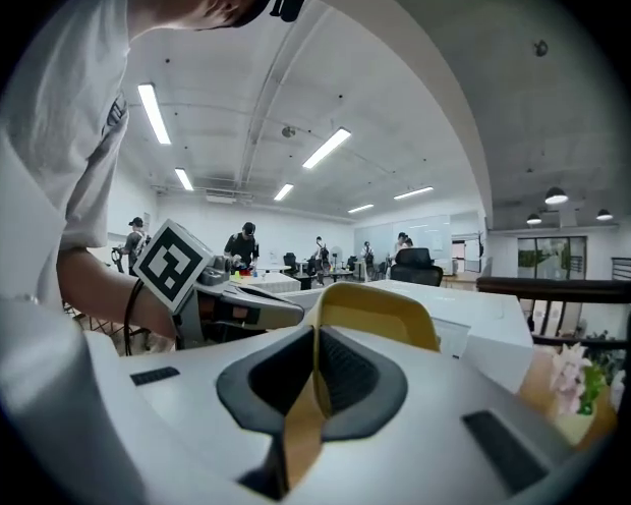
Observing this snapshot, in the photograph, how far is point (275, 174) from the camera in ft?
14.86

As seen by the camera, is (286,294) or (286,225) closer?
(286,294)

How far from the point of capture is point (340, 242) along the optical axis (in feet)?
23.01

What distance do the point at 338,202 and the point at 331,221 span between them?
3.018 ft

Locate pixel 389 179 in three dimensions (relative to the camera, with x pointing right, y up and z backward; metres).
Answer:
(2.464, 2.437, -4.567)

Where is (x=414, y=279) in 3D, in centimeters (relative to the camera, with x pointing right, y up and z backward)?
(91.1, -24.9, -125.8)

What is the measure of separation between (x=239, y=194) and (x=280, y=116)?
315.5cm

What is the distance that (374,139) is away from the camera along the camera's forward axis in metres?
2.81

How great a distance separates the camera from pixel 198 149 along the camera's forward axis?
8.662 ft

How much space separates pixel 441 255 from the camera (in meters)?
3.91

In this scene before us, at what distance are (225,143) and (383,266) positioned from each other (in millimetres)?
6014

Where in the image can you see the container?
[378,312]

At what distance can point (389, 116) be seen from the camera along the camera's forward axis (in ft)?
6.86

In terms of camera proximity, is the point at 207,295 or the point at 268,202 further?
the point at 268,202

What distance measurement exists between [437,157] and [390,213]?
2.65 m

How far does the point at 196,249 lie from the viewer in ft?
0.42

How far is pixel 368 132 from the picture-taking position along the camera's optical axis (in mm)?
2616

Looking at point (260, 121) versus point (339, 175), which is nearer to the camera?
point (260, 121)
